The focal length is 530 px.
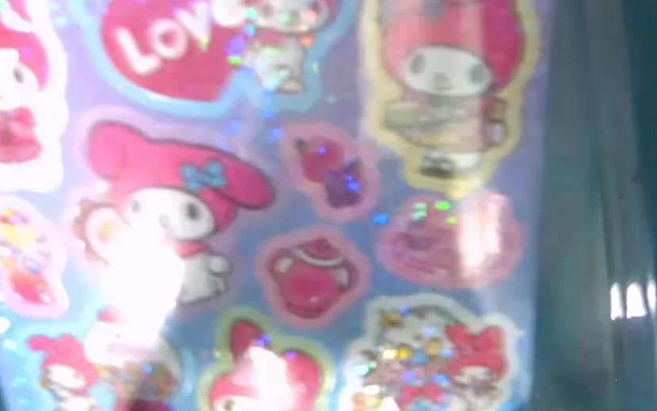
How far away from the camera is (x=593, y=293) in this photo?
8.6cm

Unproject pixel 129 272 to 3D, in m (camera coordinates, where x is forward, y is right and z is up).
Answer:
(0.081, -0.030, -0.009)

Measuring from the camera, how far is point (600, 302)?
0.086 metres

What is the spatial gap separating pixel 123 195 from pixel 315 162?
0.091 feet

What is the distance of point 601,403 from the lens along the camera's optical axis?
0.310 feet

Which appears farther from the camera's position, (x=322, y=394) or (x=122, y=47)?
(x=322, y=394)

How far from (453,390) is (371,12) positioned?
0.192 feet

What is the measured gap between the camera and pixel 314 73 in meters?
0.069

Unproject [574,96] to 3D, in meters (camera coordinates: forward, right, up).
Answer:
(0.072, 0.033, 0.014)

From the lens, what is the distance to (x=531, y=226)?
0.080 meters

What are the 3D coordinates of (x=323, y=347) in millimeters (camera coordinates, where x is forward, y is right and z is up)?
(87, -1, -20)

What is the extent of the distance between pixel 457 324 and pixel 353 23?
0.047 m

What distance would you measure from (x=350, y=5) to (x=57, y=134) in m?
0.043

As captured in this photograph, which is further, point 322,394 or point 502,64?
point 322,394

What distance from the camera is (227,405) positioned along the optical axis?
0.091 metres

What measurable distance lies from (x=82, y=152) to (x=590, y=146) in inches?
2.78

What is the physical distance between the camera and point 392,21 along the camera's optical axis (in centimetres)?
6.6

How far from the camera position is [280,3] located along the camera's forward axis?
0.212ft

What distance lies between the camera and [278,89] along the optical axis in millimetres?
69
